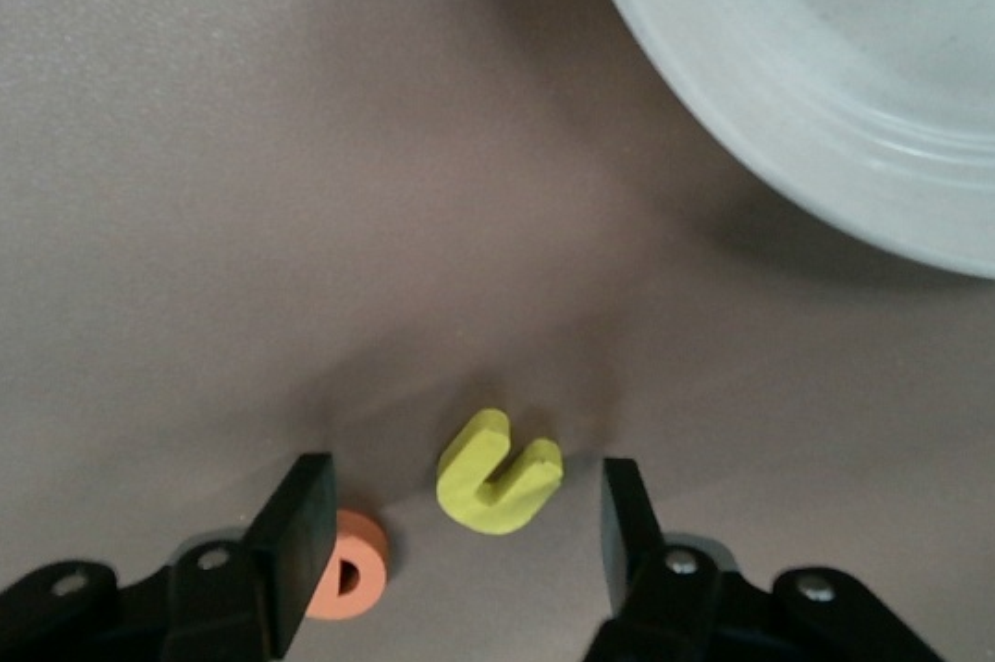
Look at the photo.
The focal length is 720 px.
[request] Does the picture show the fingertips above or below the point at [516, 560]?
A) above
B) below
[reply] A) above
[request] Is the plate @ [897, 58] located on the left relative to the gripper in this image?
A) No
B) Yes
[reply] A) No
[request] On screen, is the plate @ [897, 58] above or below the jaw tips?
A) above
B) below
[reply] A) above
